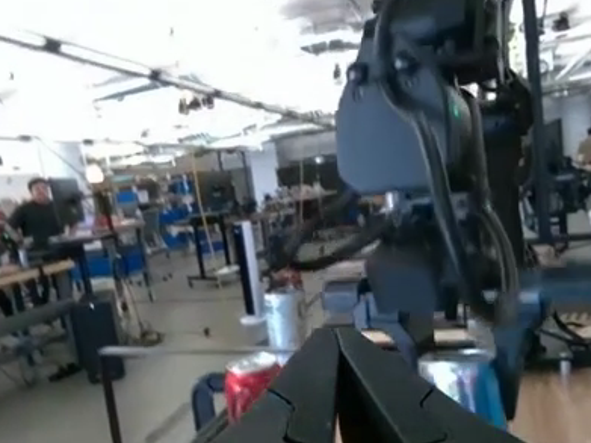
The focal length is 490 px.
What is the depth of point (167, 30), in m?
4.690
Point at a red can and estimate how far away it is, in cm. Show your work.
Pixel: (250, 372)
Endpoints: (226, 400), (269, 354)
Span in pixels = √((269 - 226)² + (400 - 354)²) = 63 px
Physical span ≈ 6.5 cm
Depth = focal length · physical span / span in pixels = 490 · 6.5 / 63 = 50.6 cm
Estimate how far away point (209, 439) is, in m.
0.594
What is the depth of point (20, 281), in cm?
350.5
